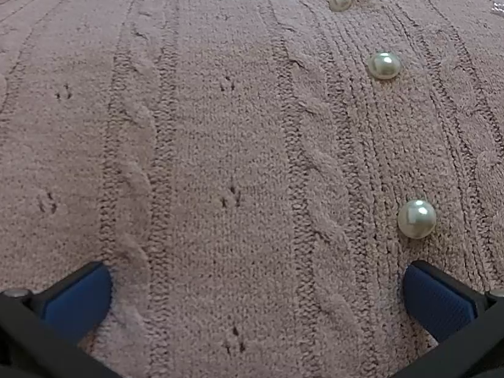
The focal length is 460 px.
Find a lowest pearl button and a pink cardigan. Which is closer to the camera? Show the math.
Lowest pearl button: at (416, 219), depth ≈ 14.6 cm
Pink cardigan: at (225, 100), depth ≈ 17.8 cm
Comparison: 14.6 < 17.8
Closer: lowest pearl button
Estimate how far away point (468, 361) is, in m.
0.07
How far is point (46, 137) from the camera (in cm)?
16.4
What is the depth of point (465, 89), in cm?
18.6
